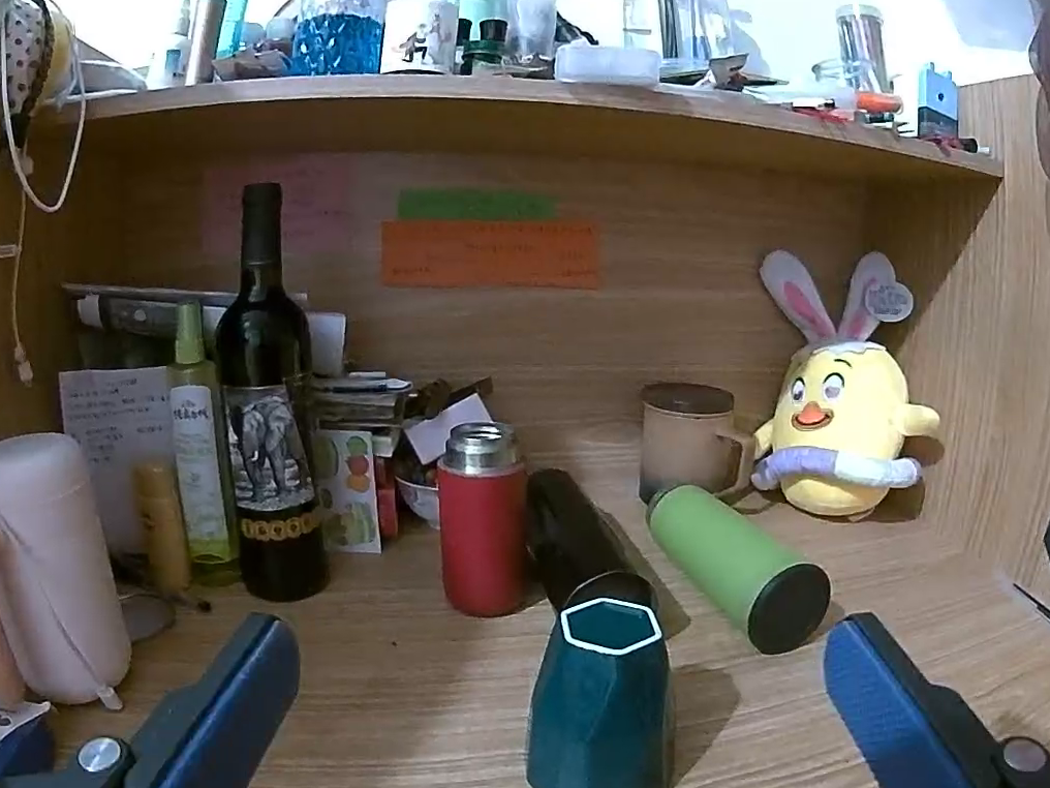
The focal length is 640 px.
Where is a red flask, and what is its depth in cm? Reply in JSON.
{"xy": [482, 532], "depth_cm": 41.0}
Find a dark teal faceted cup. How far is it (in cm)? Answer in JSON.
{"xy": [600, 713], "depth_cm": 24.8}
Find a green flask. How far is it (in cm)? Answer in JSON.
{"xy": [735, 568], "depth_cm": 40.1}
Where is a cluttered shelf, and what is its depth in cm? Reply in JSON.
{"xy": [544, 102], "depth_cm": 35.8}
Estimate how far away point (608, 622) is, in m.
0.279
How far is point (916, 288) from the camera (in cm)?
57.8
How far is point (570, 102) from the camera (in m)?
0.356
